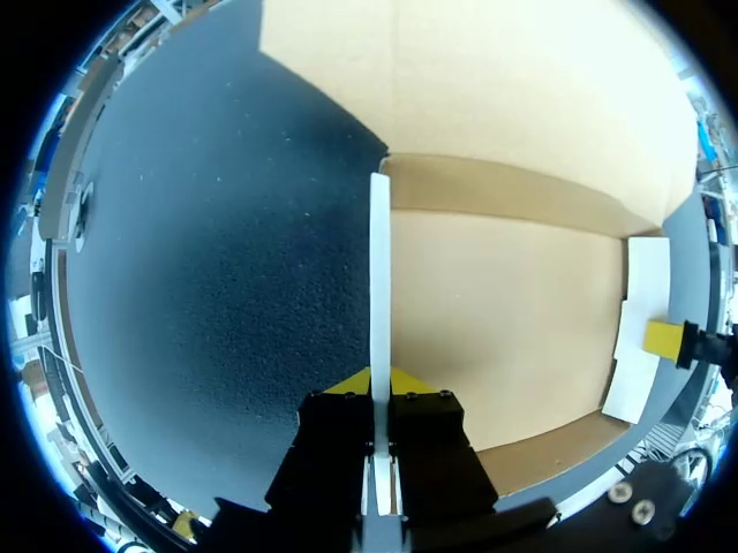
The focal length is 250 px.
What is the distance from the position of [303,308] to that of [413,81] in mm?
143

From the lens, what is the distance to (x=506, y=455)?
4.32 inches

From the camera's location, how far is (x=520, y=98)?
0.105 metres

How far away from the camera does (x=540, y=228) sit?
0.105 metres

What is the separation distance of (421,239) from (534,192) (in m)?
0.069

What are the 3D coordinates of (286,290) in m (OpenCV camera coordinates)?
(-0.045, 0.003, 0.111)

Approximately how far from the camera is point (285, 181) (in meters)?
0.108

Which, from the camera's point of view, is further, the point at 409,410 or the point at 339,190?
the point at 339,190

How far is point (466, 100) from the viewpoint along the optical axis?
10.6 centimetres

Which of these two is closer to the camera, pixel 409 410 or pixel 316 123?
pixel 409 410

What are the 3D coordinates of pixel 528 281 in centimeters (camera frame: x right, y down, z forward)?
(7.7, -0.1, 10.8)

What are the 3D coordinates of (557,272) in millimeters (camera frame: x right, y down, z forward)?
(98, -7, 108)

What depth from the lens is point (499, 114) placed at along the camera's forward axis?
10.6 centimetres

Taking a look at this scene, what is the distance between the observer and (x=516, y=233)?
106 millimetres

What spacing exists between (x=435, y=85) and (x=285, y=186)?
105mm

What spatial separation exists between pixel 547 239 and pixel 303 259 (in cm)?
12.6

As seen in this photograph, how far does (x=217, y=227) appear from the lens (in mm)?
109

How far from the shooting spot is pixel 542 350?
0.109 metres

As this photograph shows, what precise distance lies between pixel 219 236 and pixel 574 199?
0.204m

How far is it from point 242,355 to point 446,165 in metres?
0.143

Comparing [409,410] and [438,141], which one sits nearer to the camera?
[409,410]
